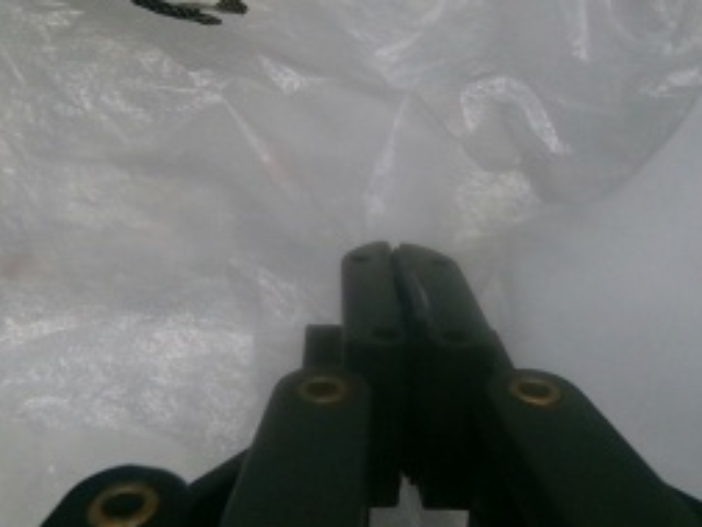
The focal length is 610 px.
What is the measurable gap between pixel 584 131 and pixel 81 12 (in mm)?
134

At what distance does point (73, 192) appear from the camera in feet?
0.435

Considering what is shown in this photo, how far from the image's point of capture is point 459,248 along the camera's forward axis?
0.417 feet

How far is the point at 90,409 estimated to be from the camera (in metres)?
0.110

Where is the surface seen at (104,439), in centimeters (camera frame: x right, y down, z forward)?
(-4.4, 3.2, 10.7)

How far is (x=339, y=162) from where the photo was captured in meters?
0.138

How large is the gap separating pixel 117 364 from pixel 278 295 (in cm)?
3.4

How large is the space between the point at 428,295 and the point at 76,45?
0.123 m

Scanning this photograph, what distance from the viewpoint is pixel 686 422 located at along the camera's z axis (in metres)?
0.115

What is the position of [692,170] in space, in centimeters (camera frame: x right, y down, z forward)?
(8.1, -2.2, 14.4)

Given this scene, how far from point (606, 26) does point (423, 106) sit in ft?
0.188

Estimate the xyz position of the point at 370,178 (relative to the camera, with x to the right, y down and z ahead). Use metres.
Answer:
(0.004, -0.019, 0.136)

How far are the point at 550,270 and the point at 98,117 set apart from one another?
0.355ft

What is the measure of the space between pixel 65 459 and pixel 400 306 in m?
0.065

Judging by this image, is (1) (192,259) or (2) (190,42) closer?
(1) (192,259)

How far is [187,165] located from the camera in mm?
138

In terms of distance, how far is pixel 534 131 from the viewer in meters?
0.141

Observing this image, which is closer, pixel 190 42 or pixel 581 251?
pixel 581 251

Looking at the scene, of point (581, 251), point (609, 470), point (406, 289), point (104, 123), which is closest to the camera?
point (609, 470)

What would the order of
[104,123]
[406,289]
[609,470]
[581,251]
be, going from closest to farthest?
[609,470] → [406,289] → [581,251] → [104,123]

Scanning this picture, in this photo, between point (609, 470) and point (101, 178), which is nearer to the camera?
point (609, 470)

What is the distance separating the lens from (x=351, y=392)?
0.237 feet

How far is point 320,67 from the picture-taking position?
0.155 m
